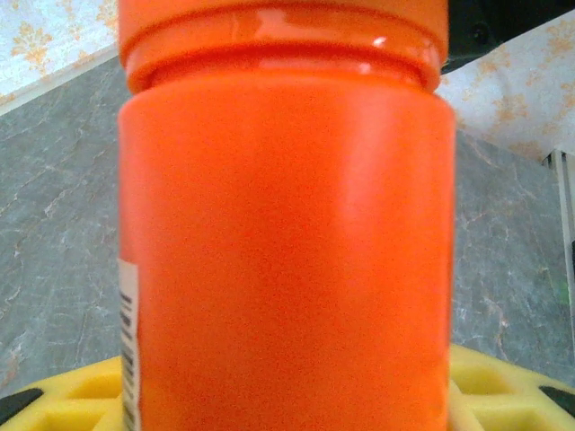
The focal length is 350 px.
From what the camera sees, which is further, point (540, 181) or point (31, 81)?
point (540, 181)

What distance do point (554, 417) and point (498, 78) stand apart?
0.661 meters

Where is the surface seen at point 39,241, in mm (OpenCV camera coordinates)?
(-234, 25, 336)

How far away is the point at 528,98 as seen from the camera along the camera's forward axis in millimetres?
575

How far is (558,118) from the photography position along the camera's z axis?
22.69 inches

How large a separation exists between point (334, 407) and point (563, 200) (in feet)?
2.075

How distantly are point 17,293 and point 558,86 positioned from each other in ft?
2.472

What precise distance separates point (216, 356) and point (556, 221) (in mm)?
593

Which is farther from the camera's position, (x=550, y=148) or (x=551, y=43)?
(x=550, y=148)

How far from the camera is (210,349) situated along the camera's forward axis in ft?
0.162

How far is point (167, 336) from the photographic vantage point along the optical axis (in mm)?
52

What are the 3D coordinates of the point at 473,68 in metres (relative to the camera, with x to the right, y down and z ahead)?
(0.318, -0.246, 0.583)

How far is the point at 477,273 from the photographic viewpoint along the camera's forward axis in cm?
40.9

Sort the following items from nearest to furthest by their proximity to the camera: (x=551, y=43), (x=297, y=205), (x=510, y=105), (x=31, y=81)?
(x=297, y=205) → (x=31, y=81) → (x=551, y=43) → (x=510, y=105)

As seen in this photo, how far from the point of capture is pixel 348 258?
4.8 cm

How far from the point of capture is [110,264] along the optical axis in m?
0.335

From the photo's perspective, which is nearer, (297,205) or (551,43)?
(297,205)

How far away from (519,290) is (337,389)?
0.448 metres

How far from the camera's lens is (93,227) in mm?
356

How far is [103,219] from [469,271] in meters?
0.409

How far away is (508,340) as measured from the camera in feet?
1.185

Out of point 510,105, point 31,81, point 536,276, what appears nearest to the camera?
point 536,276

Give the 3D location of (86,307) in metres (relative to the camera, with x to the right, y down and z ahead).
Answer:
(-0.172, 0.080, 0.307)
